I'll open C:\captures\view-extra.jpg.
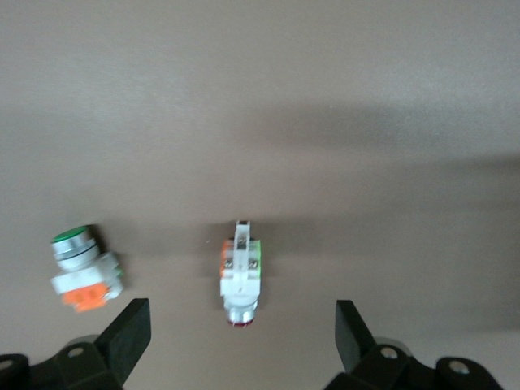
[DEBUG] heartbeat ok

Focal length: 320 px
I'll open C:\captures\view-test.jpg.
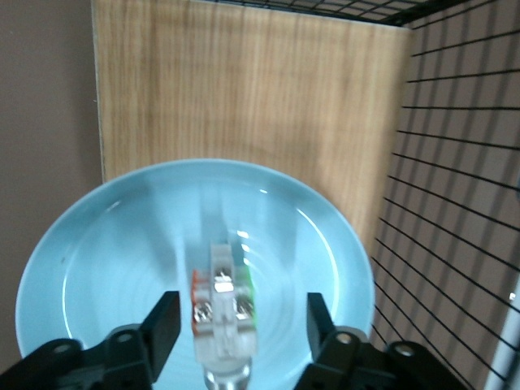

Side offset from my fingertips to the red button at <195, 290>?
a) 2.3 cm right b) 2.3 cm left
b)
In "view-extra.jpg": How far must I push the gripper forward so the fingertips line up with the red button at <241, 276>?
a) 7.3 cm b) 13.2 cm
a)
